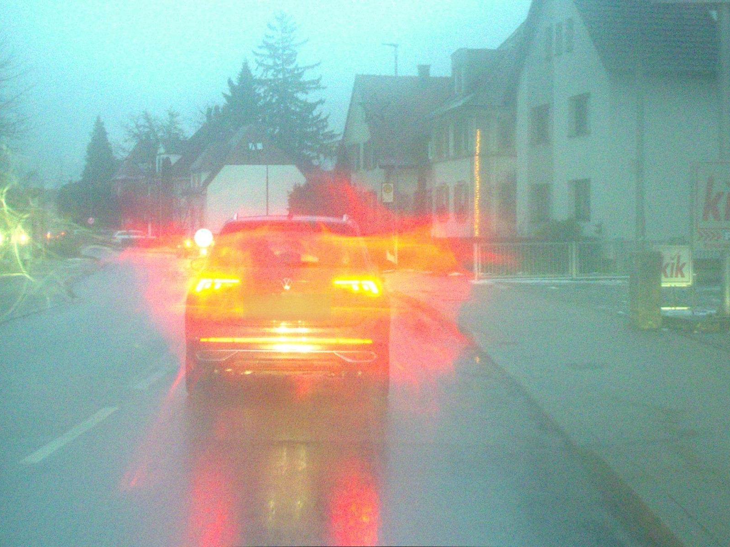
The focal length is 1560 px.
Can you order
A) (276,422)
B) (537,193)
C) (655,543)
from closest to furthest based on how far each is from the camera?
(655,543) → (276,422) → (537,193)

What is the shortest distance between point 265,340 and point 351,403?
0.87 m

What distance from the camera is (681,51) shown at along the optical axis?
160 feet

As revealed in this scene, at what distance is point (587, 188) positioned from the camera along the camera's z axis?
2094 inches

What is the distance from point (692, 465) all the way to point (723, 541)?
235 centimetres

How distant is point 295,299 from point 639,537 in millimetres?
5460

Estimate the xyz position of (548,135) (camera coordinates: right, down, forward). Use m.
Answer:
(6.72, -5.05, 57.41)

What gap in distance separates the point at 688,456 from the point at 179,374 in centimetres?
463

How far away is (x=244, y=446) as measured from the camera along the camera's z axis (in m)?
12.9

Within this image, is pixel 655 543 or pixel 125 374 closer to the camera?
pixel 655 543

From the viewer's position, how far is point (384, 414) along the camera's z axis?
494 inches

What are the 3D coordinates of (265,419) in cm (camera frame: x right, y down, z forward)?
(-81, 119, 1276)

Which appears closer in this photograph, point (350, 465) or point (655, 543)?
point (655, 543)

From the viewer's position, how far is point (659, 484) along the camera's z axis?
8717mm

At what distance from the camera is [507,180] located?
6582cm

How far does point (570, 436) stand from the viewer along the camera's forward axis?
11.5 meters

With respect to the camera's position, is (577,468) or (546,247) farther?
(546,247)

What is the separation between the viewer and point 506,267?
48.6 meters

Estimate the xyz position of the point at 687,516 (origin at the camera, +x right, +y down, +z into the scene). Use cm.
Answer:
(159, 119, 773)

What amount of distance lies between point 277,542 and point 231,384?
134 centimetres

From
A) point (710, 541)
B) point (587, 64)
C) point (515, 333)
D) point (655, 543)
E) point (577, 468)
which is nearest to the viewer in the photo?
point (710, 541)

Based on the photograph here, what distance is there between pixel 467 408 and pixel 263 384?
1724 millimetres

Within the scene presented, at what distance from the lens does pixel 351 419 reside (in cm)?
1276
